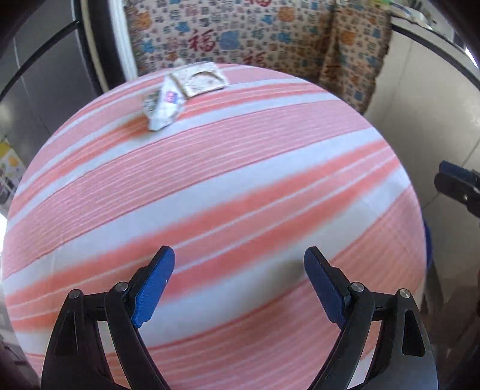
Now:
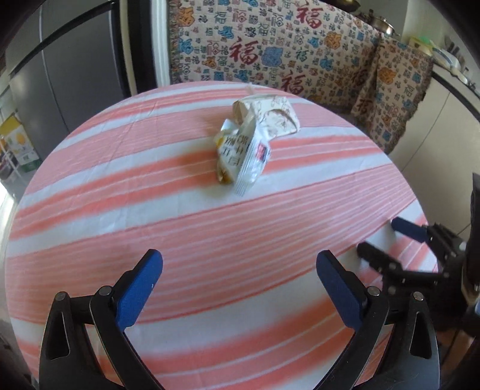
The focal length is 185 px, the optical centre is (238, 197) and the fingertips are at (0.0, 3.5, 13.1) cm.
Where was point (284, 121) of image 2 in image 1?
[210, 80]
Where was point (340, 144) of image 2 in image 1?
[274, 89]
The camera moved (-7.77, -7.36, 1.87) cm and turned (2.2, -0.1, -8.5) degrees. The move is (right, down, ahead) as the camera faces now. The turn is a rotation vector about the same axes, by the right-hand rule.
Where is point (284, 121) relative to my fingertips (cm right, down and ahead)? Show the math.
In image 1: (210, 80)
Lens distortion: too large to triangulate
Depth ≈ 23.0 cm
Right of the camera ≈ 6.2 cm
Down from the camera ≈ -10.4 cm
From the fingertips = (right, down, depth) - fingertips = (6.2, -10.4, 23.0) - (0.0, 3.5, 13.1) = (6.2, -13.9, 9.9) cm
Between the fingers? no
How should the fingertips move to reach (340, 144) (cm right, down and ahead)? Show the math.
In image 1: (274, 89)
Lens distortion: too large to triangulate
Depth ≈ 25.4 cm
Right of the camera ≈ 16.4 cm
Down from the camera ≈ -8.6 cm
From the fingertips = (right, down, depth) - fingertips = (16.4, -8.6, 25.4) - (0.0, 3.5, 13.1) = (16.4, -12.1, 12.3) cm
Between the fingers? no
